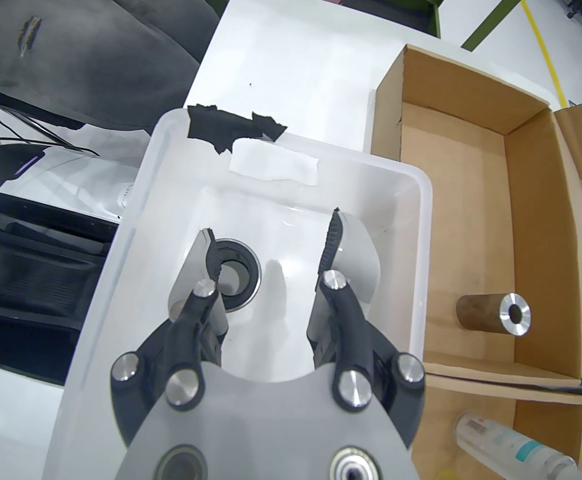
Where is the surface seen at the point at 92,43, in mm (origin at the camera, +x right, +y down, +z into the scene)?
(-286, -284, 280)

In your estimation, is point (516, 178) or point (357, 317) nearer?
point (357, 317)

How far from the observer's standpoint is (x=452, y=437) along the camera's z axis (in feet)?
0.751

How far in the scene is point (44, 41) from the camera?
0.262 metres

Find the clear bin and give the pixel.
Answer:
(123,273)

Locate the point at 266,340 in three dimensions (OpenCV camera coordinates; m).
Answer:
(-0.024, 0.096, 0.222)

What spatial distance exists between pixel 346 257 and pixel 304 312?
0.148m

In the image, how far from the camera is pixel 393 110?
0.234m

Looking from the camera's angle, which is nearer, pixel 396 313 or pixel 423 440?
pixel 396 313

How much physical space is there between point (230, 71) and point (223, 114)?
18.5 centimetres

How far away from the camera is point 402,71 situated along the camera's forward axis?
0.231 m

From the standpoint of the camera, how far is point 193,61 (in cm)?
35.9

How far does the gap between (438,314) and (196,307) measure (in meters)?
0.264

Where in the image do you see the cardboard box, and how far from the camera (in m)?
(450, 187), 0.287 m

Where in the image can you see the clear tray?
(137, 215)

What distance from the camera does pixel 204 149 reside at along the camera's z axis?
0.595 feet

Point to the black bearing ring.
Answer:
[250, 268]

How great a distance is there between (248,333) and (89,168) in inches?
19.79

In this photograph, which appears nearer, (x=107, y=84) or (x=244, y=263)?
(x=244, y=263)

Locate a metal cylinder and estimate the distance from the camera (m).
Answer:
(493,313), 0.215 m

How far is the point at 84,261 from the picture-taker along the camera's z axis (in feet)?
1.572

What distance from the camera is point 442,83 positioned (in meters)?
0.268
